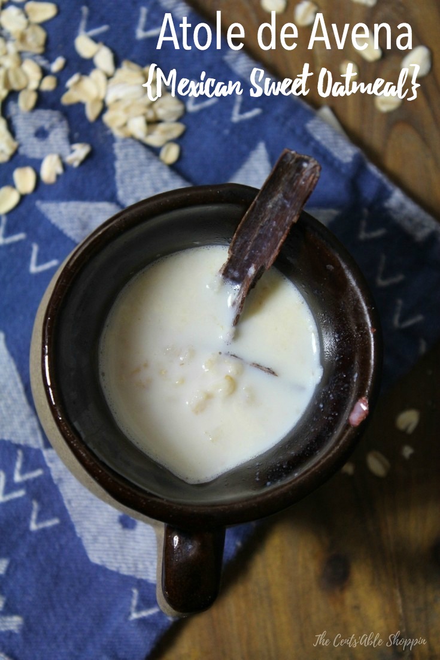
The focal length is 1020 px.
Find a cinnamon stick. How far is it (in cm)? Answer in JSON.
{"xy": [269, 221], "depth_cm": 30.2}
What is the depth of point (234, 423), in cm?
32.1
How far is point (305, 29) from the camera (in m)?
0.376
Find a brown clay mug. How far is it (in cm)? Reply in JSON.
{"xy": [139, 471], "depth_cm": 30.2}
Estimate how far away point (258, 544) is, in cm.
35.8
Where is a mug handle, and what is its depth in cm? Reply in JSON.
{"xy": [190, 569], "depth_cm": 29.1}
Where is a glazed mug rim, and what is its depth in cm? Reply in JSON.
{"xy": [133, 490], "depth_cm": 28.4}
